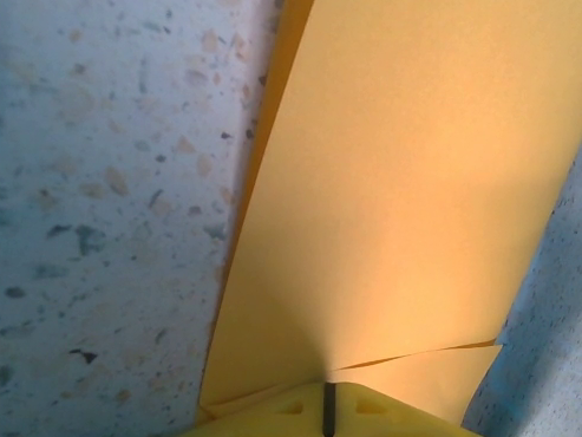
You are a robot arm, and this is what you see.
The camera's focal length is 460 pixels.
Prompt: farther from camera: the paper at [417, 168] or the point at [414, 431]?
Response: The paper at [417, 168]

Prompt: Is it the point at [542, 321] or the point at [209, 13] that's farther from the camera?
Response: The point at [542, 321]

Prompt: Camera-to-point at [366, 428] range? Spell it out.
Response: Sixty-eight millimetres

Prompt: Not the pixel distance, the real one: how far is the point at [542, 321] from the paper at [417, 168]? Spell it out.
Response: One hundred twenty-three millimetres

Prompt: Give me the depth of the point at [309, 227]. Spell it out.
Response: Seventy-seven millimetres

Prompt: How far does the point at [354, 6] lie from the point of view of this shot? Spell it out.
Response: Sixty-nine millimetres

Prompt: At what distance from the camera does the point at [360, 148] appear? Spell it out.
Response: Seventy-nine millimetres

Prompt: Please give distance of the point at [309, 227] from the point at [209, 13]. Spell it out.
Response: Thirty-five millimetres

